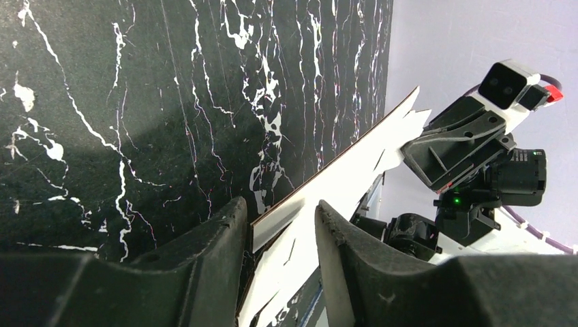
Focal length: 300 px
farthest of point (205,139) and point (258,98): point (258,98)
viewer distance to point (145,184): 15 centimetres
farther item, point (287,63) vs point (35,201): point (287,63)
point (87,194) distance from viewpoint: 13 centimetres
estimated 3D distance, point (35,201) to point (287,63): 21 centimetres
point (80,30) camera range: 12 centimetres
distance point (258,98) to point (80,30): 13 centimetres
